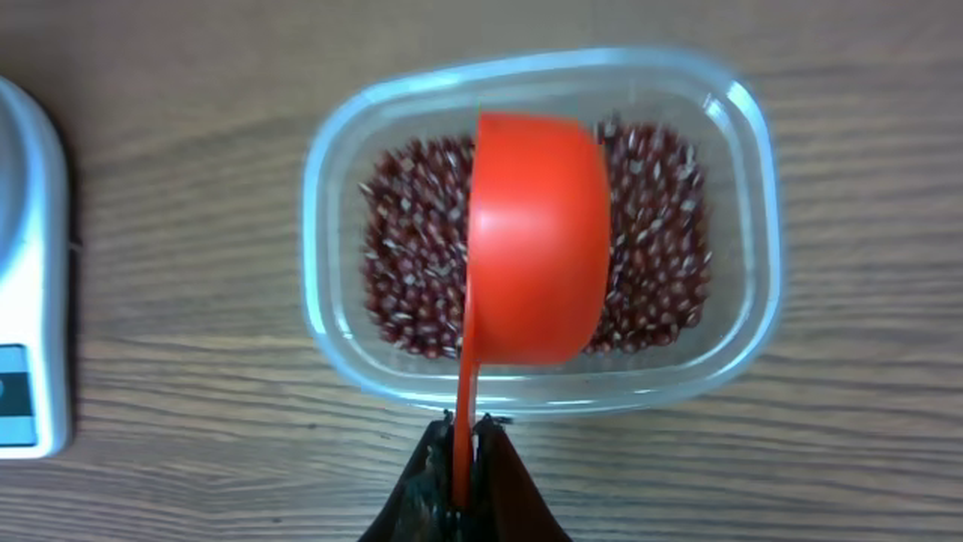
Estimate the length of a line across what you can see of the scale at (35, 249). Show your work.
Real span ≈ 19.4 cm
Edges: (35, 103), (35, 456)
Apparent span = 456 − 103 = 353 px
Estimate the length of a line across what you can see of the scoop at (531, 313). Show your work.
Real span ≈ 2.7 cm
Edges: (465, 309), (597, 318)
Apparent span = √((597 − 465)² + (318 − 309)²) = 132 px
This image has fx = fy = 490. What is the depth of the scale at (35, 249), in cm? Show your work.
Distance from the camera = focal length × real span / apparent span = 490 × 19.4 / 353 = 26.9 cm
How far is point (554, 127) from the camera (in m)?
0.097
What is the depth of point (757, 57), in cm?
22.0
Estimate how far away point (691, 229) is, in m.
0.182
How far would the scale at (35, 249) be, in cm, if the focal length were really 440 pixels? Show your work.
Distance from the camera = focal length × real span / apparent span = 440 × 19.4 / 353 = 24.2 cm
